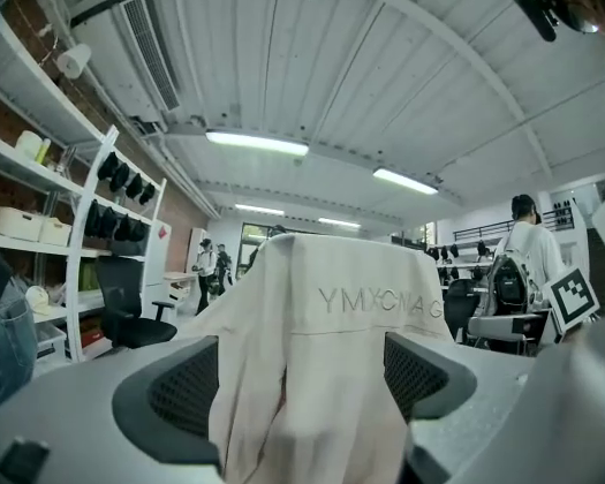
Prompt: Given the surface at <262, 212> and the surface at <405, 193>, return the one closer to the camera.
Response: the surface at <405, 193>

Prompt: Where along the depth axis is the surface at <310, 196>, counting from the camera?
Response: around 4.25 meters

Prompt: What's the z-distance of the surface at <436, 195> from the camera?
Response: around 2.83 meters

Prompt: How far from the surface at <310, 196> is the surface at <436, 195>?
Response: around 2.78 meters

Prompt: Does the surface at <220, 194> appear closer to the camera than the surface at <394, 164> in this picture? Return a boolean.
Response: false

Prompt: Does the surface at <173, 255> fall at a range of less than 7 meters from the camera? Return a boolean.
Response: true

